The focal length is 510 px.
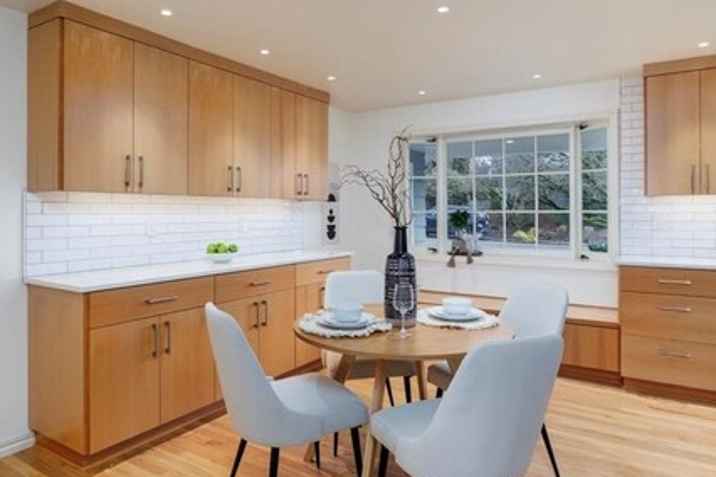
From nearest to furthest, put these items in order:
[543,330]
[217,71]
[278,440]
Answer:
1. [278,440]
2. [543,330]
3. [217,71]

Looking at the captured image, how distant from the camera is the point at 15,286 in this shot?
9.12ft

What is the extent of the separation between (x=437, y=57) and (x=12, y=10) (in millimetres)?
2564

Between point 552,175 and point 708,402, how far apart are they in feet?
6.63

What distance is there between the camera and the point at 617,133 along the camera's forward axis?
4030mm

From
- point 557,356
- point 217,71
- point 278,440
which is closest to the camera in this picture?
point 557,356

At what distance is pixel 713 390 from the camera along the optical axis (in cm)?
340

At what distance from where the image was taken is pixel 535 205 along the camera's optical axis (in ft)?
14.9

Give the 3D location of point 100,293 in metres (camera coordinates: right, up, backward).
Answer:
(-1.29, -0.27, -2.57)

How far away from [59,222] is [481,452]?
2.60m

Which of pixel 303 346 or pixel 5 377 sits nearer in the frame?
pixel 5 377

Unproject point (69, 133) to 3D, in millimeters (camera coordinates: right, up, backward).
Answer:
(-1519, 557, -2663)

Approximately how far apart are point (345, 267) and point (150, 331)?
6.33ft

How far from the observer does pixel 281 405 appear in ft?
6.44

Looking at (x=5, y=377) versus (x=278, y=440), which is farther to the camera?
(x=5, y=377)

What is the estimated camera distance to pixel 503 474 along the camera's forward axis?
171cm

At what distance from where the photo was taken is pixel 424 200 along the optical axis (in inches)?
201

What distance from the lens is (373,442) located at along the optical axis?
7.08 feet

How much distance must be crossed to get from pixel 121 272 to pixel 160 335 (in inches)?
19.0

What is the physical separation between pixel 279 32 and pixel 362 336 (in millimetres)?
1948

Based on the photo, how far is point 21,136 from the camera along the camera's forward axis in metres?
2.77

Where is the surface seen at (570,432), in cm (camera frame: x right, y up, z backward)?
(123, -112, -300)

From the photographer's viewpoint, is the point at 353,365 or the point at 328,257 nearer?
the point at 353,365
